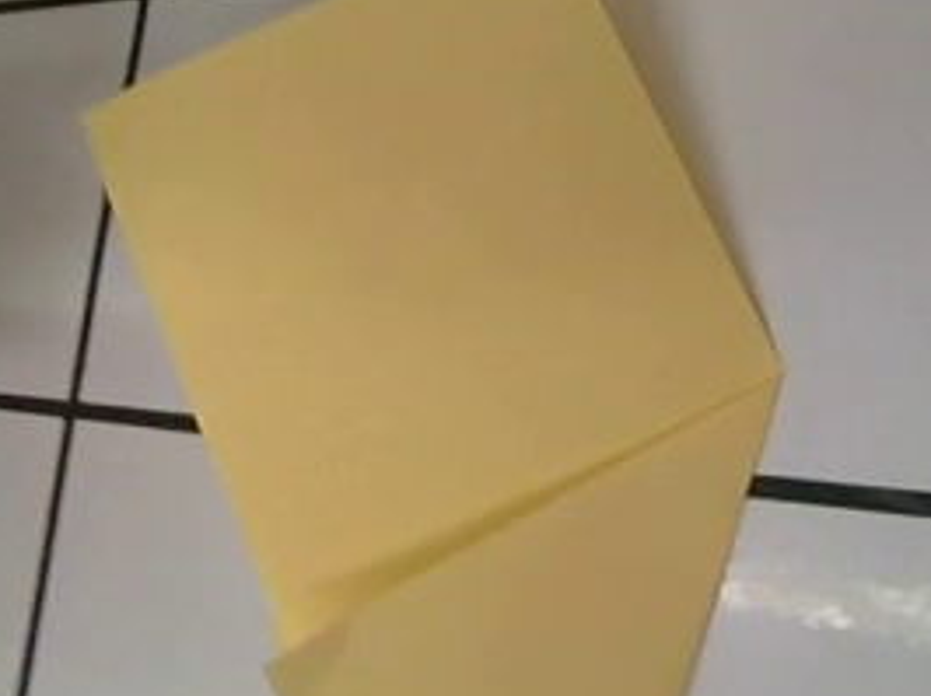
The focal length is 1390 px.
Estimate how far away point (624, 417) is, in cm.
23.8
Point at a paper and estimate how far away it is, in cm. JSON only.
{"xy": [477, 365], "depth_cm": 24.2}
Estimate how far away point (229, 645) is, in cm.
27.3
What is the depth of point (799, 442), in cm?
22.5
